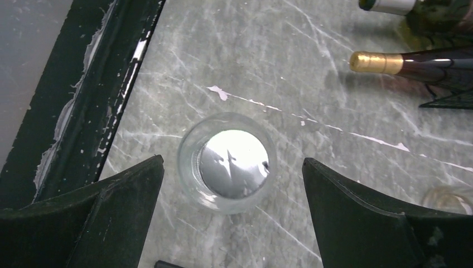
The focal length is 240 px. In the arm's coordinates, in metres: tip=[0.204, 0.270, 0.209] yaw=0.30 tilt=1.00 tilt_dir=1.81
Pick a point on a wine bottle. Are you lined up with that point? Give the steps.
Wine bottle: at (439, 67)
Where the gripper would land if lowered vertically: (231, 163)
Error right in the picture ≈ 0.296 m
Error up in the picture ≈ 0.134 m
Picture right, in the arm's axes = (cos(yaw), sin(yaw)) = (cos(0.30), sin(0.30)) = (0.955, 0.296)
Picture up, in the arm's axes = (-sin(yaw), cos(yaw)) = (-0.296, 0.955)
Move = error right × picture right + error up × picture up = 0.296 × (0.955, 0.296) + 0.134 × (-0.296, 0.955) = (0.243, 0.216) m
New position = tip + move = (0.204, 0.270) + (0.243, 0.216) = (0.447, 0.486) m
Distance to move = √(0.243² + 0.216²) = 0.325 m
Lined up (within 0.02 m)? 0.325 ≥ 0.02, so no
